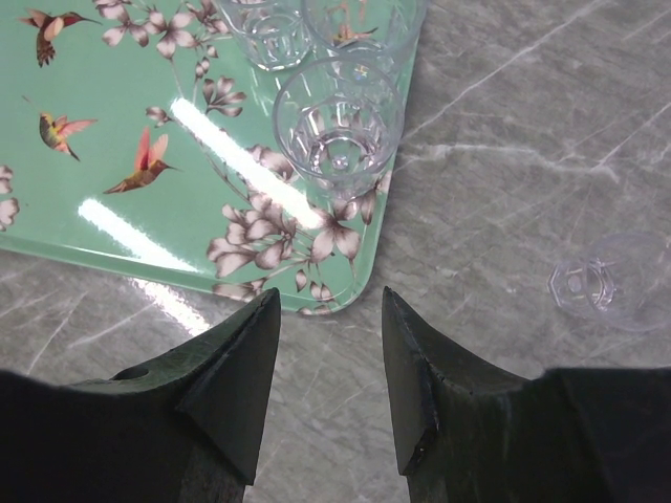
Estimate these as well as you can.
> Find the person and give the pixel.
Not in the image.
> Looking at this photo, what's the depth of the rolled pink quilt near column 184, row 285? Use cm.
No rolled pink quilt in this image.
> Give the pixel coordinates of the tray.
column 126, row 231
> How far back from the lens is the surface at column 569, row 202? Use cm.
About 34.2cm.
